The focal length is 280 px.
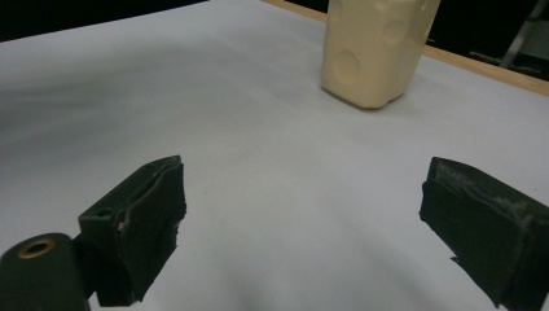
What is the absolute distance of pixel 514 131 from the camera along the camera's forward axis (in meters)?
0.273

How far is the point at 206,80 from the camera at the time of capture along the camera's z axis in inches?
13.44

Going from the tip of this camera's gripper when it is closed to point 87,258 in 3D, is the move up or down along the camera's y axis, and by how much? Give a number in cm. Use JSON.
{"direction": "down", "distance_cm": 1.7}

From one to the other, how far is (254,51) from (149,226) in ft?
1.226

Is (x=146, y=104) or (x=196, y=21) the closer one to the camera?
(x=146, y=104)

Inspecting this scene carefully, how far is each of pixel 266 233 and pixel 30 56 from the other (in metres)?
0.430

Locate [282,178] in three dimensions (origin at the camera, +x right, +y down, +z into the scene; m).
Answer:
(0.007, 0.018, 0.226)

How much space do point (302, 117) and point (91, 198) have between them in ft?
0.645

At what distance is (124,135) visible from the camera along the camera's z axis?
0.264 m

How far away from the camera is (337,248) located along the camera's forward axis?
0.182 m

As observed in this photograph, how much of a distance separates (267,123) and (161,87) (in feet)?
0.470

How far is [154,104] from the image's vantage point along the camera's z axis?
0.303m

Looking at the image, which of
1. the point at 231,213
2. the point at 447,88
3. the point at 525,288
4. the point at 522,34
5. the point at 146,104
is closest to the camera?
the point at 525,288

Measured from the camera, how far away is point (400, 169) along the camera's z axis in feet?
0.768

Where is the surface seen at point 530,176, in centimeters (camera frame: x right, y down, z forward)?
(20.9, 1.8, 22.8)

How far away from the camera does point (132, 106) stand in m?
0.299

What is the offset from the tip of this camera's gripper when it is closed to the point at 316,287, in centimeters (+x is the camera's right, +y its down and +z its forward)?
(1.6, 7.0, 5.1)

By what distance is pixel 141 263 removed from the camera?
0.227 ft

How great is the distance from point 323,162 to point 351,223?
0.202 feet

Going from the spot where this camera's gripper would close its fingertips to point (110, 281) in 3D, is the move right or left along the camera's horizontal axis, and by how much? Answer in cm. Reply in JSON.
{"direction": "left", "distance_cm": 4.7}

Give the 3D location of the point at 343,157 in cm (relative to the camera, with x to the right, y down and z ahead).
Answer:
(6.0, 0.2, 24.4)

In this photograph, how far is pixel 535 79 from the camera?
0.393 meters

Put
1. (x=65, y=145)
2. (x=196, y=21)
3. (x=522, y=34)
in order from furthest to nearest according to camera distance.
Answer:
(x=522, y=34)
(x=196, y=21)
(x=65, y=145)

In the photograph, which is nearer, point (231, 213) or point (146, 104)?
point (231, 213)

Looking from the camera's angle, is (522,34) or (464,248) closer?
(464,248)

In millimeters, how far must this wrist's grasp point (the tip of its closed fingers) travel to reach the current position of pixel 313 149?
142

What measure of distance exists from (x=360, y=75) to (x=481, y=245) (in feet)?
0.744
